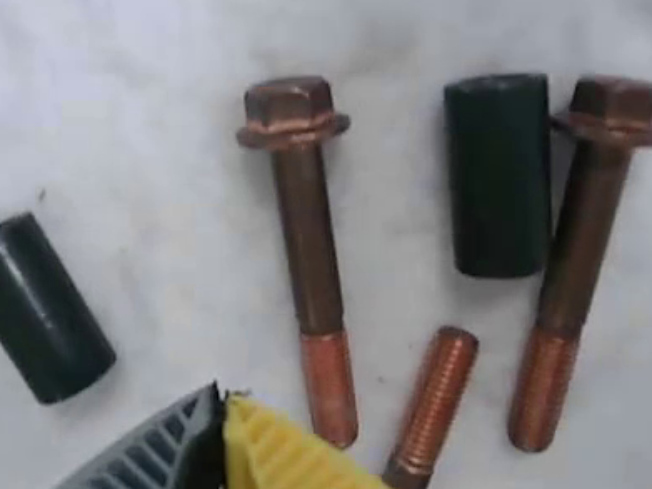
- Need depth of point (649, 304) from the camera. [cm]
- Somewhere near 16.1 cm.
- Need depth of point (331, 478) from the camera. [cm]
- Somewhere near 10.4 cm.
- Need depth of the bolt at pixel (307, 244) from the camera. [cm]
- Somewhere near 14.8 cm.
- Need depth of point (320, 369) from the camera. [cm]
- Somewhere near 15.8 cm.
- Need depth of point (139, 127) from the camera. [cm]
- Somewhere near 15.1 cm.
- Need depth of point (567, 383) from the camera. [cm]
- Somewhere near 16.0 cm.
